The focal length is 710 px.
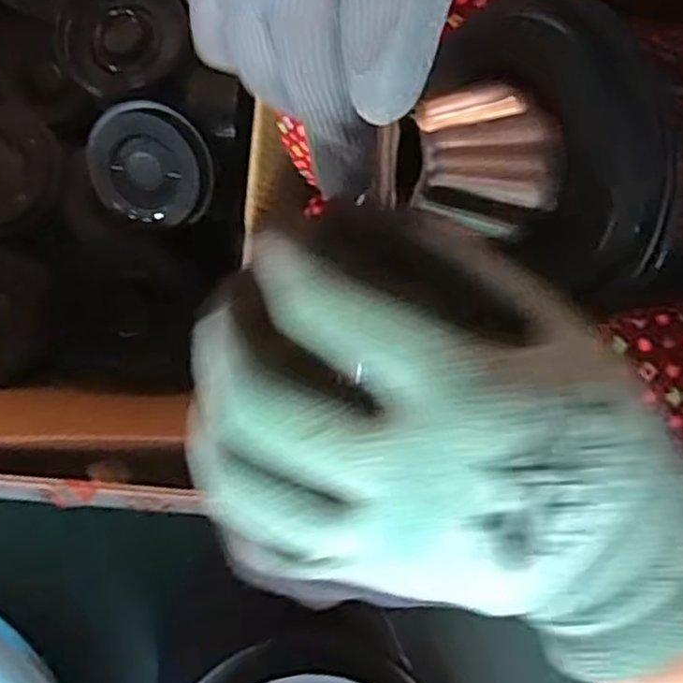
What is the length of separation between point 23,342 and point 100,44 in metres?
0.284

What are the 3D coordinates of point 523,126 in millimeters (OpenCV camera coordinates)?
(64, -79, 251)

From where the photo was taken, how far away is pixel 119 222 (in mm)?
611

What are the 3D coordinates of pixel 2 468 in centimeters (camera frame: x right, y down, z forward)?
(-21.0, 7.1, 44.8)

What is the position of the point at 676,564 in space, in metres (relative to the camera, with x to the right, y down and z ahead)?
(0.083, 0.051, 0.210)

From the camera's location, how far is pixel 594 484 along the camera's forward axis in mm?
189

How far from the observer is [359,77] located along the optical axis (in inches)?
6.73

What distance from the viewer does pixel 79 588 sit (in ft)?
1.409

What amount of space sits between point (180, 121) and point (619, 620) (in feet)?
1.565

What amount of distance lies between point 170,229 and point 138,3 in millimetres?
218

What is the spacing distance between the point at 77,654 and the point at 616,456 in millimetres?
333

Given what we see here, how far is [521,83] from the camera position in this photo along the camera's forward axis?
0.250 metres

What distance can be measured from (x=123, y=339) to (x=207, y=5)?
1.550ft

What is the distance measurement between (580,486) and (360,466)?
0.053m

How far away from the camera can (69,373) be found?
26.36 inches

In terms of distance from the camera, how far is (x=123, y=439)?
1.518 ft

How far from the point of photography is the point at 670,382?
0.343 m

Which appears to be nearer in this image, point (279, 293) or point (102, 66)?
point (279, 293)

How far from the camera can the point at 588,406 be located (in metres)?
0.187
